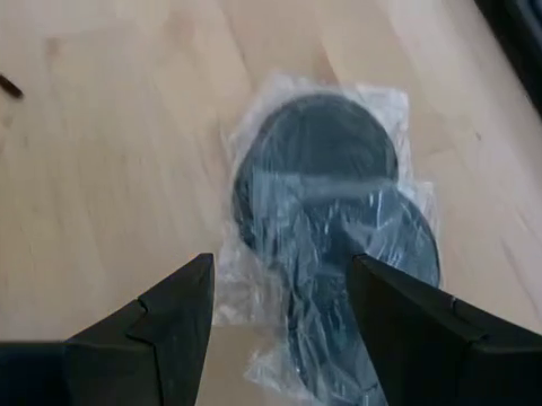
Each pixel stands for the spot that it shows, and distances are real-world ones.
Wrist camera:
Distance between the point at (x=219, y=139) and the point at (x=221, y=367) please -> 104 mm.
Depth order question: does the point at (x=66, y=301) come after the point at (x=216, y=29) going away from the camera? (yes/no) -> No.
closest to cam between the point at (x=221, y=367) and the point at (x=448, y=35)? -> The point at (x=221, y=367).
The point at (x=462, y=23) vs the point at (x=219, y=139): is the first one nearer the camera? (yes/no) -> No.
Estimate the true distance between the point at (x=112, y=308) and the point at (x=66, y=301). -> 19 mm.
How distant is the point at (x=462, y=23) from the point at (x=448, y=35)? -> 15 mm.
